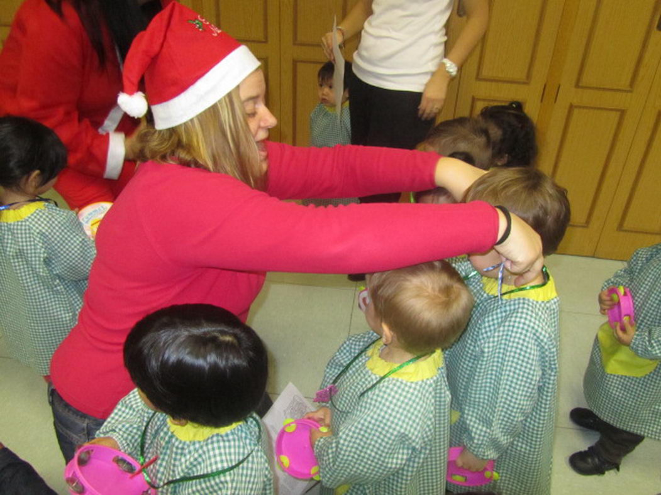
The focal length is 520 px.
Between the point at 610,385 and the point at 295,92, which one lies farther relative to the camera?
the point at 295,92

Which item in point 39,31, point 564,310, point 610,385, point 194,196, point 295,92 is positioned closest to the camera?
point 194,196

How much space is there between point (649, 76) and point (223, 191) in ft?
8.61

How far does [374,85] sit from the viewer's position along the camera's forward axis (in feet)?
7.13

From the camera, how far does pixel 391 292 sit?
1.06 meters

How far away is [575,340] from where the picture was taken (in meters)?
2.50

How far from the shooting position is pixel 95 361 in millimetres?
1128

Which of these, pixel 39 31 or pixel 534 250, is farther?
pixel 39 31

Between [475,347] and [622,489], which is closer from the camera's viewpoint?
[475,347]

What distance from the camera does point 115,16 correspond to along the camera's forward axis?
1.48 meters

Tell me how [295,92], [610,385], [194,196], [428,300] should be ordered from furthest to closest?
[295,92], [610,385], [428,300], [194,196]

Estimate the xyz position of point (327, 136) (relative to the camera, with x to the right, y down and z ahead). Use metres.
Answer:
(-0.01, -0.63, 2.95)

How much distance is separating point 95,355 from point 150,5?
3.93 feet

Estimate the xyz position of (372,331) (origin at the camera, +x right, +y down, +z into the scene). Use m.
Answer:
(0.10, 0.21, 1.30)

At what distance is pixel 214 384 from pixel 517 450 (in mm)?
835

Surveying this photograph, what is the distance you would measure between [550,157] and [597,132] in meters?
0.26

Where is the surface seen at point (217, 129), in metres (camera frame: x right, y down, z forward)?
(-0.21, -0.22, 0.96)

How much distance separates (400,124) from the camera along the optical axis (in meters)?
2.18

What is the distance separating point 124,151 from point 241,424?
0.98 metres

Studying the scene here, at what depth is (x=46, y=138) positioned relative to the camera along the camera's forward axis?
4.99ft

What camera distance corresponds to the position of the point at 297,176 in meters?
1.31

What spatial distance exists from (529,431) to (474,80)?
6.78 ft

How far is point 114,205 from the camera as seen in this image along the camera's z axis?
41.0 inches
